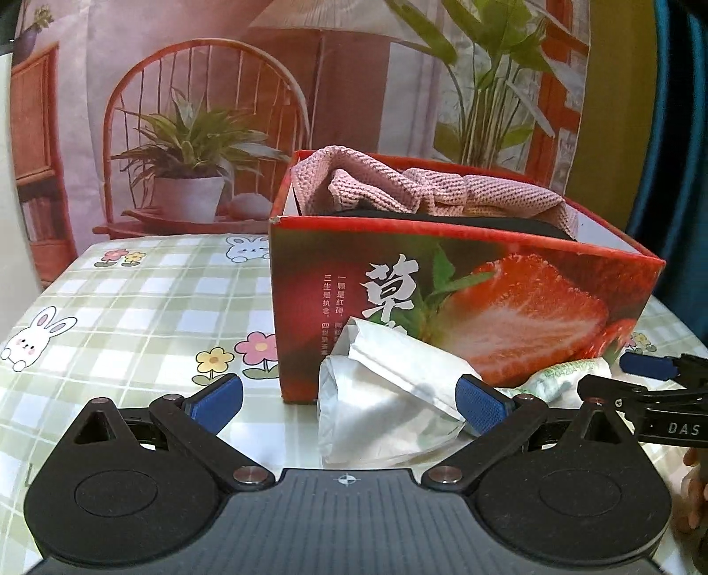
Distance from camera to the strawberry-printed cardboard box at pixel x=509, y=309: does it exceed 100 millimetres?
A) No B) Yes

B)

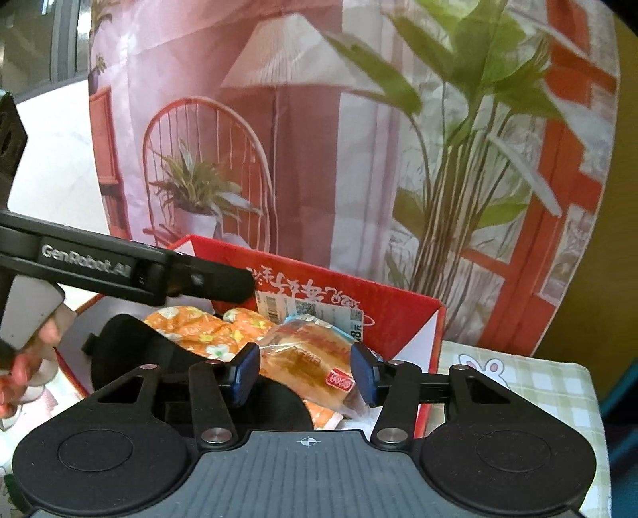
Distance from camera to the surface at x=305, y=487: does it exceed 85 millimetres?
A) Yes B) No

B)

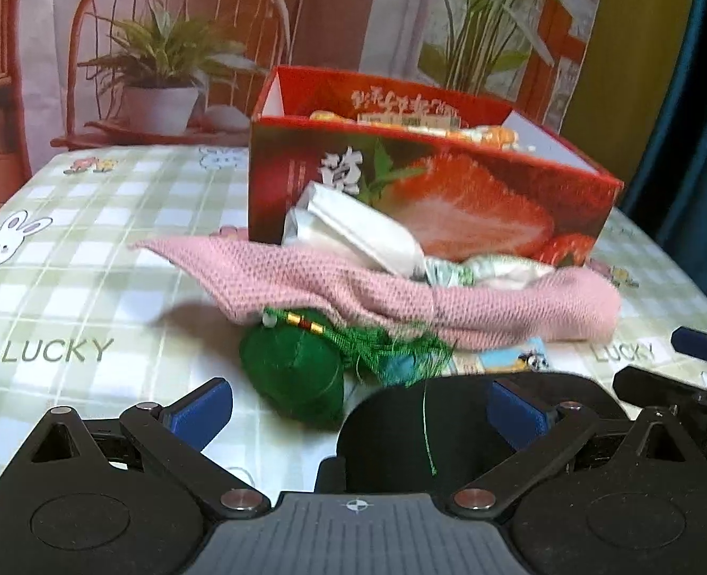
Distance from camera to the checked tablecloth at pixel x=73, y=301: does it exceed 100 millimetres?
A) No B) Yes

B)

